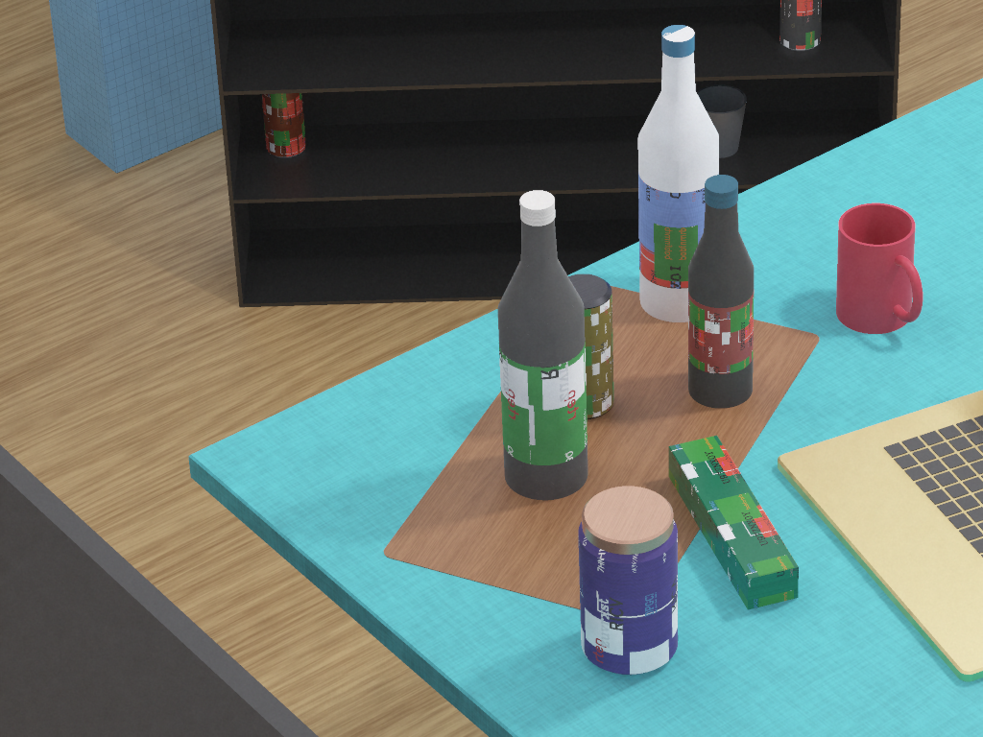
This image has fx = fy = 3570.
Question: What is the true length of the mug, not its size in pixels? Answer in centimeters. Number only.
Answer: 12

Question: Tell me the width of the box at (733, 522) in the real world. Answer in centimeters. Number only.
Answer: 5

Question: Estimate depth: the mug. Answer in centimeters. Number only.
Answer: 335

